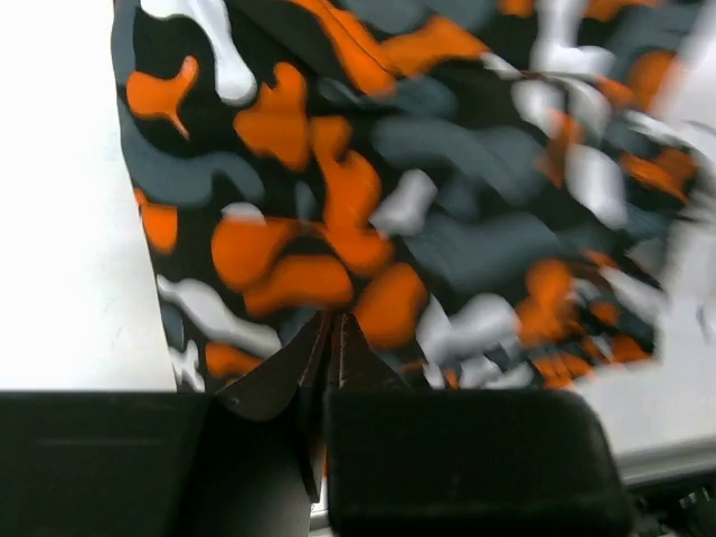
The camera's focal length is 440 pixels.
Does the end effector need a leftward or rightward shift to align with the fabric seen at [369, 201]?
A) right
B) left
A) right
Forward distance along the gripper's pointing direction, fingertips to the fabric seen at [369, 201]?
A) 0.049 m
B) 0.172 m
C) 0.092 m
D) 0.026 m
A) 0.049 m
